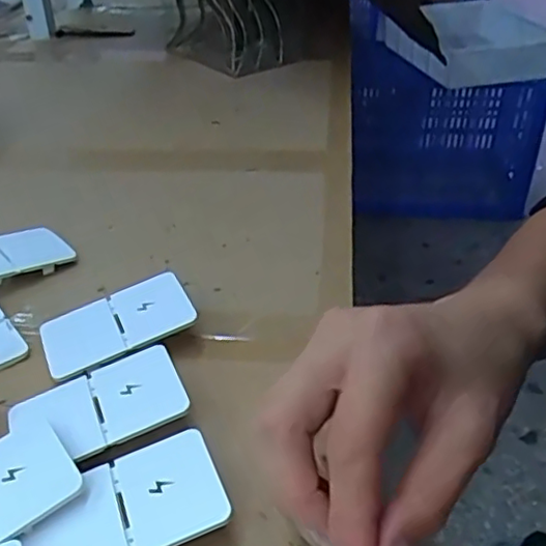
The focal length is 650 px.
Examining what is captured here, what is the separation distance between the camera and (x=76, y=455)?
0.28 m

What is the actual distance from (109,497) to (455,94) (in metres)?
1.77

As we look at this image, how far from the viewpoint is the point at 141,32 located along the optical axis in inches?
36.49

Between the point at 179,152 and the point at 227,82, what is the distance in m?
0.20

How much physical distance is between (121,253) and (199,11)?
54.8 centimetres

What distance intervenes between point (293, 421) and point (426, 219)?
5.539 ft

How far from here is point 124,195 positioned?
20.37 inches

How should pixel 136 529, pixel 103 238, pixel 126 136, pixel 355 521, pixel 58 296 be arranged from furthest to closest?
pixel 126 136, pixel 103 238, pixel 58 296, pixel 136 529, pixel 355 521

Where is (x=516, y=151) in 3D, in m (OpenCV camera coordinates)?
(0.673, -0.333, 1.909)

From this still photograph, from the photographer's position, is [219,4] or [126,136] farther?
[219,4]

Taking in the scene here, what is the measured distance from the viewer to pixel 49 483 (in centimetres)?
26.3

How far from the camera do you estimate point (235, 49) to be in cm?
77.5

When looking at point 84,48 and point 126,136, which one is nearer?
point 126,136

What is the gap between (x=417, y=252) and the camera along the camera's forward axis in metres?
1.77

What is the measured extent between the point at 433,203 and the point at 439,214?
0.120 ft

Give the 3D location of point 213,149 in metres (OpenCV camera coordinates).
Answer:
(-0.055, -0.113, 0.607)

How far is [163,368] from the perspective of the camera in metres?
0.32

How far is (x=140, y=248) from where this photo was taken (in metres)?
0.46

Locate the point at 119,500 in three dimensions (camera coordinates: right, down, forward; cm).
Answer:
(-6.6, 9.8, 26.7)

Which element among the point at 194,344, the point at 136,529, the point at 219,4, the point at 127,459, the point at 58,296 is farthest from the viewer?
the point at 219,4

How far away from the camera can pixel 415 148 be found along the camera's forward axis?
188.6 cm

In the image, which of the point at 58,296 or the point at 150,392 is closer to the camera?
the point at 150,392

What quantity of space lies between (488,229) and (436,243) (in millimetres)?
169
